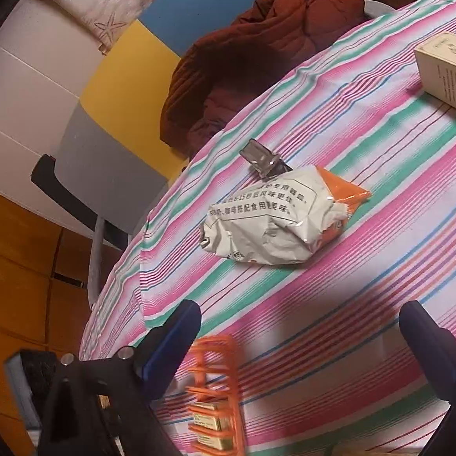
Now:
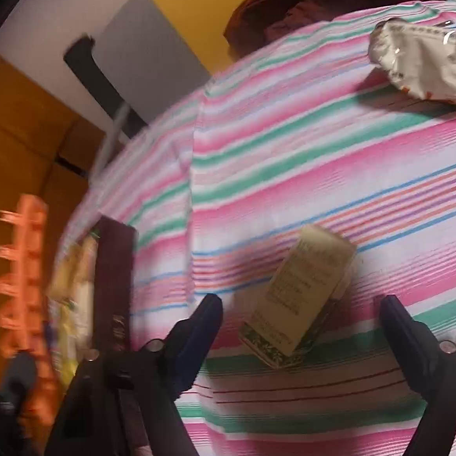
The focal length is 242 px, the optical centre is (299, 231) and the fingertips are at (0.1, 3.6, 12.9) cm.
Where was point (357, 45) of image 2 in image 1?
[239, 170]
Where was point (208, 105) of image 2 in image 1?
[146, 261]
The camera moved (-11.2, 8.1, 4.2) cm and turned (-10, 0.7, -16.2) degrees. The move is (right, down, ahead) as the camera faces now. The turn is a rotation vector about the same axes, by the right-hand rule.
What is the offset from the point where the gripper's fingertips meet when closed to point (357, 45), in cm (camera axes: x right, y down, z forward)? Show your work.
In image 1: (239, 170)
Lens distortion: too large to triangulate
Depth by eye ≈ 20.9 cm
Right of the camera ≈ 6.6 cm
Down from the camera ≈ -21.2 cm
Offset = (right, down, depth) - fingertips = (6.6, -21.2, 20.9) - (0.1, 3.6, 12.9) = (6.5, -24.8, 8.0) cm
Would the fingertips close on that exact spot? no
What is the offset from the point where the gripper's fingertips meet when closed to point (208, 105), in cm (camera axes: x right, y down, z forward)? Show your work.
In image 1: (146, 261)
Lens distortion: too large to triangulate
Depth by eye ≈ 25.5 cm
Right of the camera ≈ -11.3 cm
Down from the camera ≈ -15.7 cm
Offset = (right, down, depth) - fingertips = (-11.3, -15.7, 25.5) - (0.1, 3.6, 12.9) = (-11.4, -19.3, 12.6) cm
Would the fingertips close on that exact spot? no
